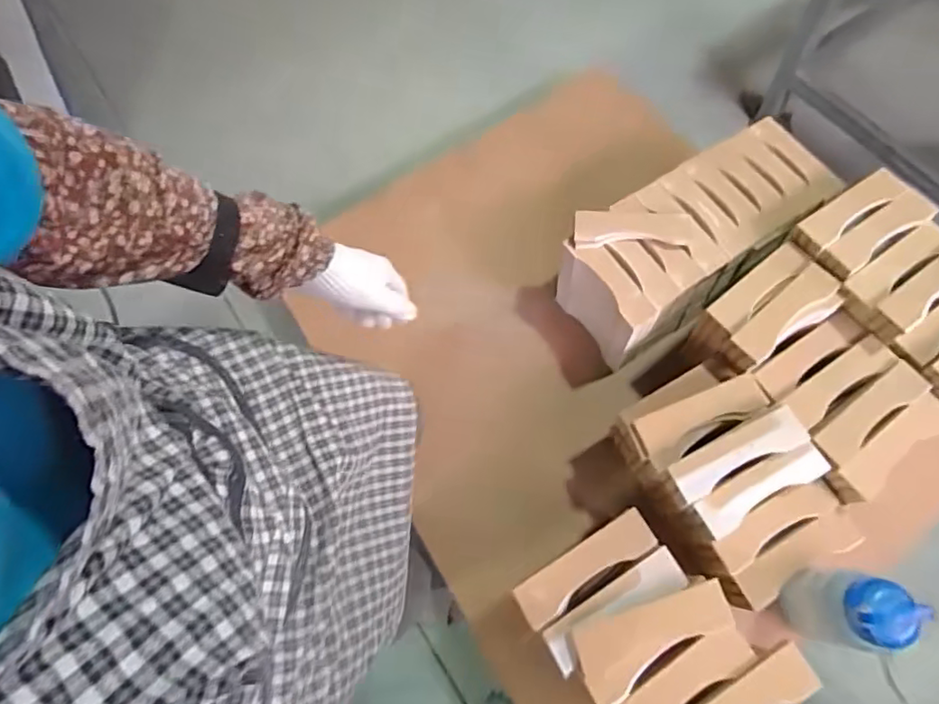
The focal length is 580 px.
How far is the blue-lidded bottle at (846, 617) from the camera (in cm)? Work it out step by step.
Edge pixels: (781, 590), (929, 622)
Actual size ≈ 21.1 cm
Size in the image = √((929 - 781)² + (622 - 590)²) = 151 px
Distance from the camera = focal length · actual size / size in the image = 580 · 21.1 / 151 = 81.0 cm
